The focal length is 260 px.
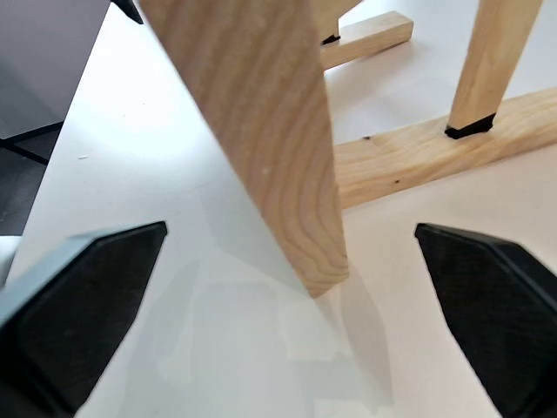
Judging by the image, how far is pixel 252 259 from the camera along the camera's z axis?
156 millimetres

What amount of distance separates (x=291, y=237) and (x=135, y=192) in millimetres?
164

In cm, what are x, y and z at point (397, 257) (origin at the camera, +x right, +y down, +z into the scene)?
(6.2, 2.0, 14.5)

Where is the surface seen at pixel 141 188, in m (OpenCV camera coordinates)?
(-0.111, -0.025, 0.205)

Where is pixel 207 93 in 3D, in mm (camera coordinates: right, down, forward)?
(-15, -26, 53)

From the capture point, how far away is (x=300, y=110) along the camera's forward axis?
0.060 metres

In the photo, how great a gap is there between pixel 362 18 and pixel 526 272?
0.390 metres

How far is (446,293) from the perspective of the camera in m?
0.082

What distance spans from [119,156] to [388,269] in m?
0.236

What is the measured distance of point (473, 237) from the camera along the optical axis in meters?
0.071

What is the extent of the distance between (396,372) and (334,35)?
0.909ft

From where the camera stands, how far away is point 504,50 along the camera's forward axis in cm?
12.1

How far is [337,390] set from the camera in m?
0.114

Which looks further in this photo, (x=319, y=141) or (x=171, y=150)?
(x=171, y=150)

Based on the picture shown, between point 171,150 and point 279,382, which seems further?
point 171,150

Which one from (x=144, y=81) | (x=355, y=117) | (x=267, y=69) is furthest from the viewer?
(x=144, y=81)

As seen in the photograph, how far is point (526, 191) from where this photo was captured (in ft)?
0.520

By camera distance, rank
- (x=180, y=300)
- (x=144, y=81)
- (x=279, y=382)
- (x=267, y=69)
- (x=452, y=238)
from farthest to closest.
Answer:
1. (x=144, y=81)
2. (x=180, y=300)
3. (x=279, y=382)
4. (x=452, y=238)
5. (x=267, y=69)

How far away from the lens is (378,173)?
0.518 feet

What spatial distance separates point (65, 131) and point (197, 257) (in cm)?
23.3

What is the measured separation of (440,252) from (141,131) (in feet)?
0.882

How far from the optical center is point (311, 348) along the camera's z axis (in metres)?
0.125
